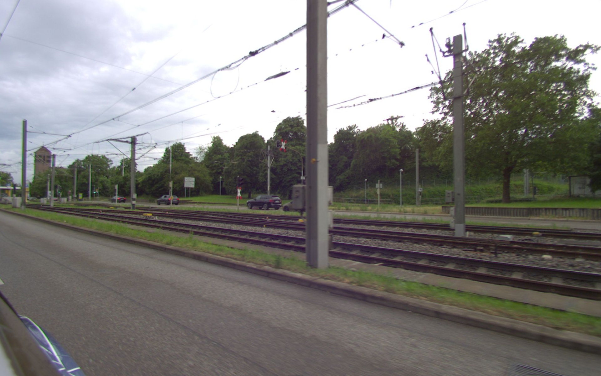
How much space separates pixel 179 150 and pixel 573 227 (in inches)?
3043

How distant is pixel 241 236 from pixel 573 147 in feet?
91.9

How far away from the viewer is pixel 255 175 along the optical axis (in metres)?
55.1

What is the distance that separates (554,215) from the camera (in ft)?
66.7

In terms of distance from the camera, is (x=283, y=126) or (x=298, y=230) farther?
(x=283, y=126)

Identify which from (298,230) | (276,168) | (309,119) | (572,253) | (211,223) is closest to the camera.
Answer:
(309,119)

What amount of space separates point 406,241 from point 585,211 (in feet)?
54.8

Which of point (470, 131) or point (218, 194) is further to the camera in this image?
point (218, 194)

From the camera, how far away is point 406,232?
1239 centimetres

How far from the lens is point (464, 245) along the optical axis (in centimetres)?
957

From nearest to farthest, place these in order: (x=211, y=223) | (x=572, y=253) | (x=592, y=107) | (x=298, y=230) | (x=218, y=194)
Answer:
1. (x=572, y=253)
2. (x=298, y=230)
3. (x=211, y=223)
4. (x=592, y=107)
5. (x=218, y=194)

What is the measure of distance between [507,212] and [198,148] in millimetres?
67336

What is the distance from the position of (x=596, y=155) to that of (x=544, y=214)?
31.3 ft

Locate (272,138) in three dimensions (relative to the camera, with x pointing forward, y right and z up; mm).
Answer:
(57381, -4248, 8716)

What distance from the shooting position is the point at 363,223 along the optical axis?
1848 centimetres

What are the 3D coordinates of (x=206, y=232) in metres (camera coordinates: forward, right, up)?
(14.86, -4.24, -2.08)

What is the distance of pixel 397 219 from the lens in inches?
735

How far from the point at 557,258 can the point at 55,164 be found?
55.9 meters

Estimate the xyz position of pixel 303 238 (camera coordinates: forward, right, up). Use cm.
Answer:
(1200, 29, -193)

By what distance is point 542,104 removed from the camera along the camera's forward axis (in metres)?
26.3

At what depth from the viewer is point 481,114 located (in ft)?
116

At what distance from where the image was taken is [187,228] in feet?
52.8

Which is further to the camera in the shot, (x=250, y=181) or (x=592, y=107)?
(x=250, y=181)
